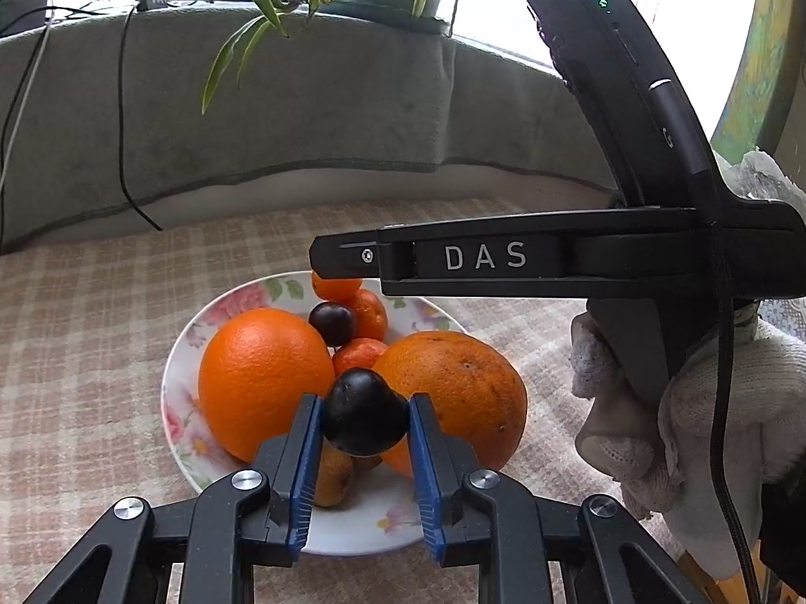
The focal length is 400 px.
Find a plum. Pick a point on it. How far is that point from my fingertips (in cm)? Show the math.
Where the fingertips would meet: at (364, 406), depth: about 13.1 cm
Plum: at (366, 419), depth: about 10.8 cm
Forward = object depth - fingertip depth = 10.8 - 13.1 = -2.3 cm
Right of the fingertips: about 0.0 cm
Down from the fingertips: about -0.2 cm
Straight-line distance = sqrt(forward^2 + right^2 + down^2) = sqrt((-2.3)^2 + 0.0^2 + (-0.2)^2) = 2.3 cm
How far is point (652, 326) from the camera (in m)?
0.082
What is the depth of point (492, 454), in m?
0.143
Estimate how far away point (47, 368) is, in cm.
19.1
